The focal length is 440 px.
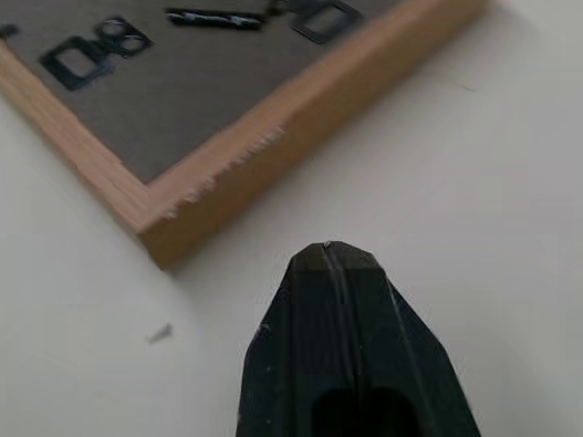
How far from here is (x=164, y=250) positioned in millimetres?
112

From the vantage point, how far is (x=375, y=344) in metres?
0.064

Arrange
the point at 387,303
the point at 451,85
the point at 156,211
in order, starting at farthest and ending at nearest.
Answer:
the point at 451,85
the point at 156,211
the point at 387,303

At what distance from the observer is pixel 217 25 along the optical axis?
13.7 cm

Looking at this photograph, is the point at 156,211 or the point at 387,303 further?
the point at 156,211

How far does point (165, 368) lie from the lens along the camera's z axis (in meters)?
0.106

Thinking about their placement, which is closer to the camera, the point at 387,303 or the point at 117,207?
the point at 387,303

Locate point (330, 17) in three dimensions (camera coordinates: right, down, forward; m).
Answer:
(0.012, -0.064, 0.138)

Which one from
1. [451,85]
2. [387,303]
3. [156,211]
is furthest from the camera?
[451,85]

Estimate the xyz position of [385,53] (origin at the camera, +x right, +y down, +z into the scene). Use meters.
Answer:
(0.029, -0.052, 0.136)

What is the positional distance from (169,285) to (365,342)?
0.225 feet

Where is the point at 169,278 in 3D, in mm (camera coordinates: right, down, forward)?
(-33, 16, 119)

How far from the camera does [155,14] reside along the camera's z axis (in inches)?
5.52

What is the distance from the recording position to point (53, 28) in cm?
13.7

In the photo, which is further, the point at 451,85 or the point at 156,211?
the point at 451,85

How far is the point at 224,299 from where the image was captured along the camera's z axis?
0.115m

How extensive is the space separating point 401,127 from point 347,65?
3.1cm

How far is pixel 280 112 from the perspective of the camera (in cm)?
11.8

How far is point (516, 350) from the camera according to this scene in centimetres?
10.5

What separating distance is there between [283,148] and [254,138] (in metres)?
0.013

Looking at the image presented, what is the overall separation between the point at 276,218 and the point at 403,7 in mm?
81

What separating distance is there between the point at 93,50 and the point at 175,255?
7.0 cm
